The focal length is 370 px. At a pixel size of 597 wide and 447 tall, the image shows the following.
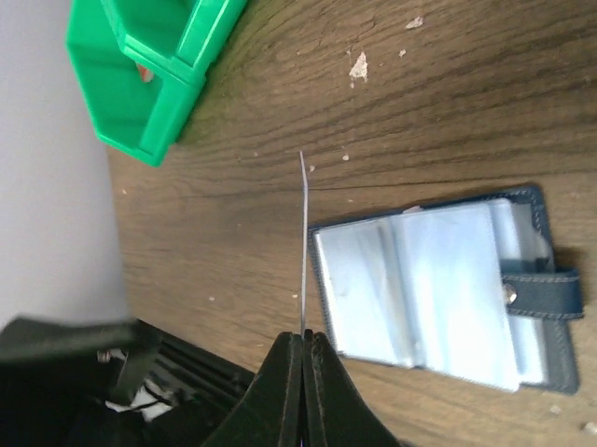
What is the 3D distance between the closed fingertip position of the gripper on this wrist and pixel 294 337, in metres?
0.010

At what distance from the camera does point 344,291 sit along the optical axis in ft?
0.851

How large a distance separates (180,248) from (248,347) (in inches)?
6.13

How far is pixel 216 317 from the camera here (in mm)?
408

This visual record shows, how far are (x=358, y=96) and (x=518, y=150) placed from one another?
104 millimetres

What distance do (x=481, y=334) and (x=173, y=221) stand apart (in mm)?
367

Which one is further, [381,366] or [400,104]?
[381,366]

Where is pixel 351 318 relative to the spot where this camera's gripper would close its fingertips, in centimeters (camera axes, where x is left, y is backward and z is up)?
(-3.7, -16.3, -3.3)

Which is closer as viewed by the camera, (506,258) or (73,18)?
(506,258)

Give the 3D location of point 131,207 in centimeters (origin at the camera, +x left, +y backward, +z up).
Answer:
(24.9, -54.5, 2.4)

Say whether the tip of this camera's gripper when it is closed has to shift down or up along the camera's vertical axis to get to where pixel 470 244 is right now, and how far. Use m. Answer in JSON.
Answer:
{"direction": "up", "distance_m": 0.024}

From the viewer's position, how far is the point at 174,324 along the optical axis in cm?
48.9

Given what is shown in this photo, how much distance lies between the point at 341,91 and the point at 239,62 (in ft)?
0.402

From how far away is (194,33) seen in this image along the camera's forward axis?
0.960ft

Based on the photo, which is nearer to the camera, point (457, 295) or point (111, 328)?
point (111, 328)

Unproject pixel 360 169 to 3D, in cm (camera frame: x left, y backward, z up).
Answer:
(-4.4, -24.8, 3.7)

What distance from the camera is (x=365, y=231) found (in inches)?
9.41

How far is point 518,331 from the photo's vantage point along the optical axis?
0.179 metres

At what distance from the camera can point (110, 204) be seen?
0.650 meters

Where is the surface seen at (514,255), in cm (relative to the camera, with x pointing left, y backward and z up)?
(-10.5, -17.4, -1.6)

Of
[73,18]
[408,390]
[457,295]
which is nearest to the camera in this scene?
[457,295]

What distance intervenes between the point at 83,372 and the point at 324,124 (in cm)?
20.9

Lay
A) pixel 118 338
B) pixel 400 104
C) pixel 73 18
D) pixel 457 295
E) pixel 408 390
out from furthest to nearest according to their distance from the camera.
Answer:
pixel 73 18 → pixel 408 390 → pixel 400 104 → pixel 457 295 → pixel 118 338

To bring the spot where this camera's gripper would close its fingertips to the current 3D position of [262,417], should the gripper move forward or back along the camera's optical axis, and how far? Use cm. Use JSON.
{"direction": "back", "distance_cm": 4.0}

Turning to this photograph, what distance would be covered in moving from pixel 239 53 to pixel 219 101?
0.166 ft

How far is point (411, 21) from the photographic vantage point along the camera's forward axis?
21.0cm

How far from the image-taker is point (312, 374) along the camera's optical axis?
7.2cm
